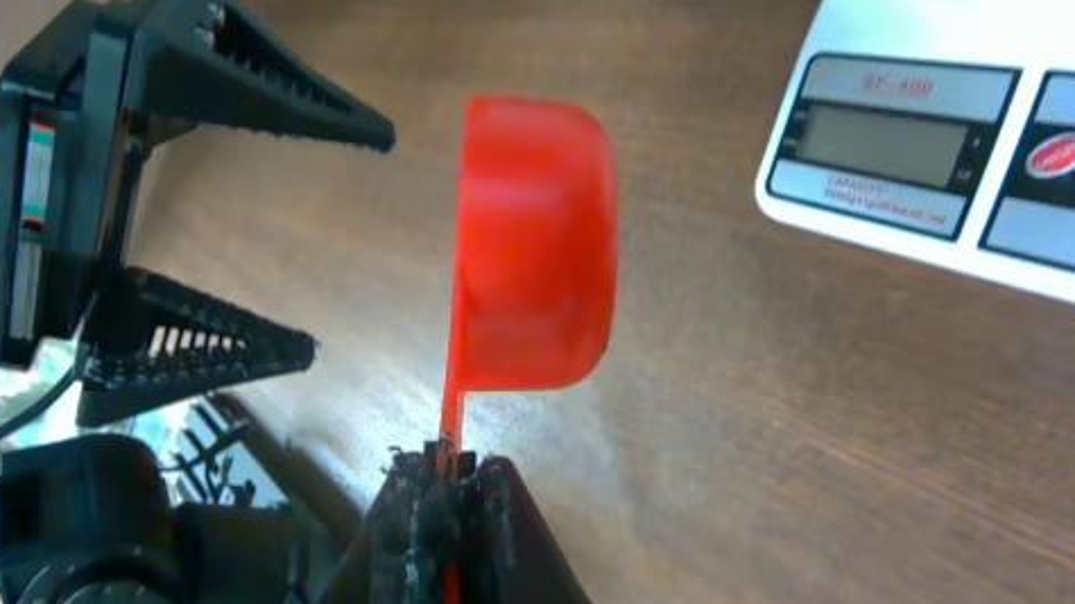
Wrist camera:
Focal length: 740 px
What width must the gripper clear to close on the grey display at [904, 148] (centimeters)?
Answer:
Something like 2.0 centimeters.
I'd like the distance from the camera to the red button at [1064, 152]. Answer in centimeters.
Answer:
It's 20.9 centimeters away.
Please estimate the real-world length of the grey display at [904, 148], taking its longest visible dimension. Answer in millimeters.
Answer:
close to 48 millimeters
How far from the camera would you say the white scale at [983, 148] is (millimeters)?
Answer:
It's roughly 224 millimeters from the lens.
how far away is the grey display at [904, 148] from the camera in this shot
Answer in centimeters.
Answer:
The camera is 24.2 centimeters from the grey display at [904, 148].
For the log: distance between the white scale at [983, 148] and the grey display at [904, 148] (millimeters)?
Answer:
That's roughly 23 millimeters.
